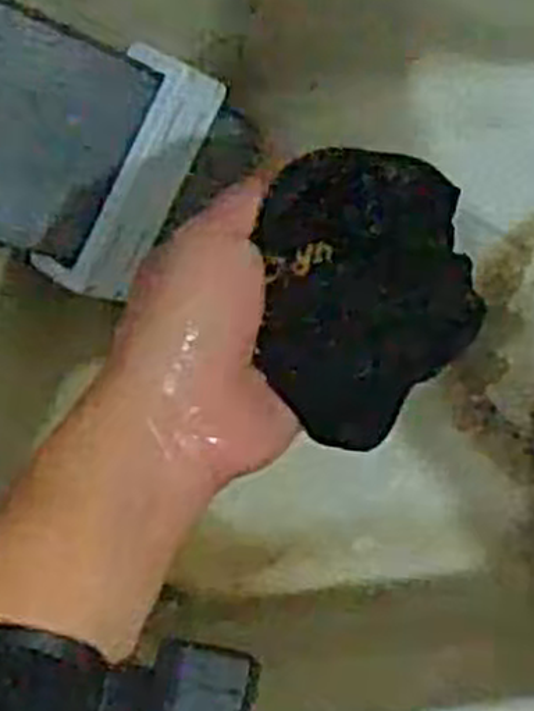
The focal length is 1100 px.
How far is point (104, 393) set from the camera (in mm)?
383

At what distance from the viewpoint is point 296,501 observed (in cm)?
65.8

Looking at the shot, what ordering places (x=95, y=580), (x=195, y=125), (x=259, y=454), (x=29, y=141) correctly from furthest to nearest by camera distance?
1. (x=195, y=125)
2. (x=29, y=141)
3. (x=259, y=454)
4. (x=95, y=580)

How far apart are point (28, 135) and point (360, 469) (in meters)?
0.272

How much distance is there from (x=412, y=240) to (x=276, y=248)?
0.056m

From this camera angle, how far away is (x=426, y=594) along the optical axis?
2.125 feet

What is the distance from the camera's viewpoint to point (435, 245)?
1.397ft

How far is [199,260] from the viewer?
397 mm

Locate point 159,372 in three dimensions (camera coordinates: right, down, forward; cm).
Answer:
(-3.7, 0.5, 38.7)

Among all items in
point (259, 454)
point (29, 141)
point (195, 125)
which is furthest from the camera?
point (195, 125)

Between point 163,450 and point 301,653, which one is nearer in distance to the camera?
point 163,450

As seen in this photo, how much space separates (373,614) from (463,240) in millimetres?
227

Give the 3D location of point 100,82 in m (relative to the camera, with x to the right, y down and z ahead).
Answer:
(-0.082, -0.136, 0.551)

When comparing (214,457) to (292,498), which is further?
(292,498)

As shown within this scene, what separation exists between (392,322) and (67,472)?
13.3 centimetres

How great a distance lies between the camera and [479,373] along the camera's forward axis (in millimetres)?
654

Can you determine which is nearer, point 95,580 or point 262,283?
point 95,580

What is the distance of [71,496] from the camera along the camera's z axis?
367mm

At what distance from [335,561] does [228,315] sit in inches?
11.61

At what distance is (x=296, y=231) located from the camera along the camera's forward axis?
0.410 metres

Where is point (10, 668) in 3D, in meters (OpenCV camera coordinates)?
(-0.075, 0.092, 0.342)

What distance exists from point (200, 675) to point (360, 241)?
16.6cm

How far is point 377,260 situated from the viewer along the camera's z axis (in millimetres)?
420
